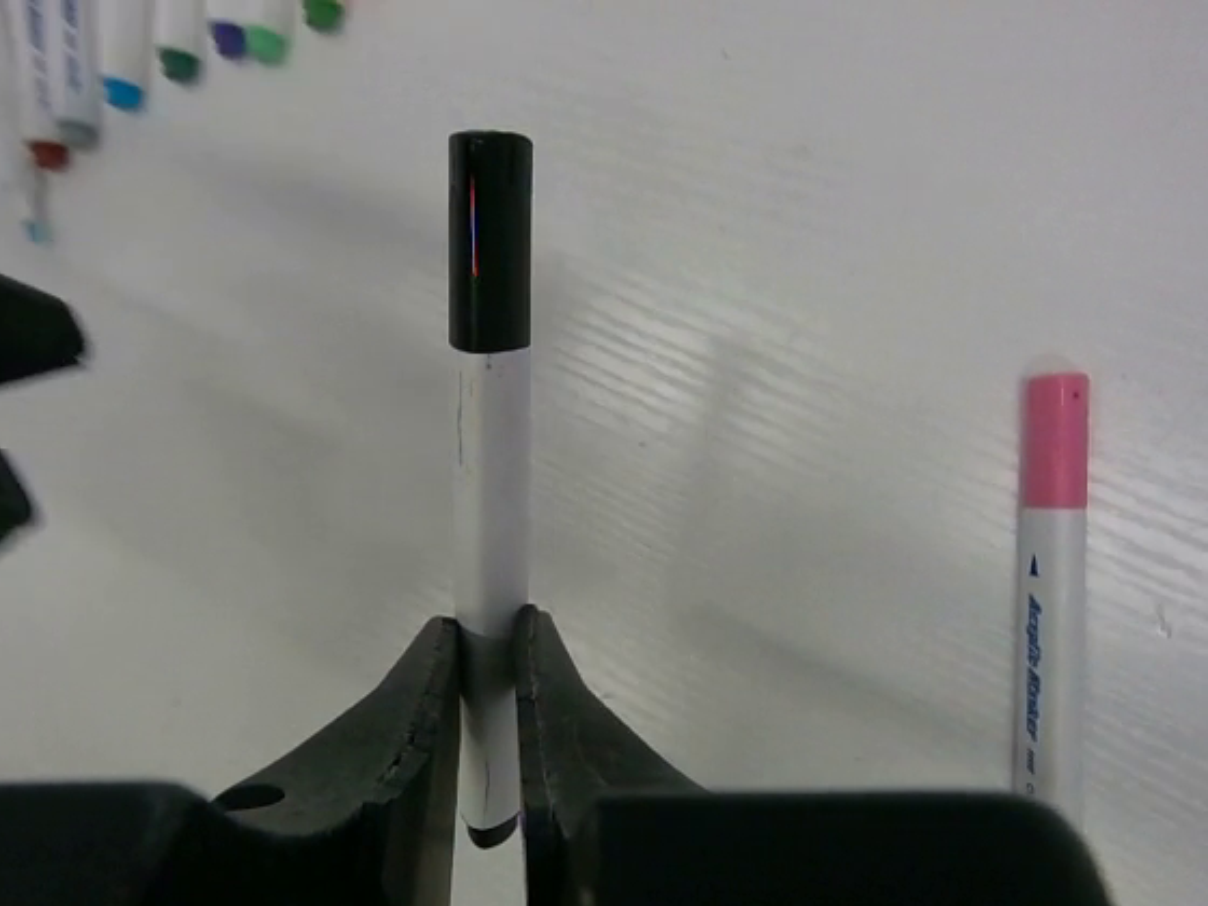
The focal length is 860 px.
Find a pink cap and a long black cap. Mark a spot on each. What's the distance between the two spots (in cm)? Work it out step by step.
Pink cap: pixel (1058, 397), depth ≈ 18.6 cm
Long black cap: pixel (490, 162), depth ≈ 11.4 cm
Gap in the image plane ≈ 12.4 cm
Depth gap = 18.6 - 11.4 = 7.2 cm
Distance = √(gap in the image plane² + depth gap²) = √(12.4² + 7.2²) = 14.3 cm
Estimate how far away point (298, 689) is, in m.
0.274
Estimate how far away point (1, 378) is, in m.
0.176
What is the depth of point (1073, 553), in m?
0.188
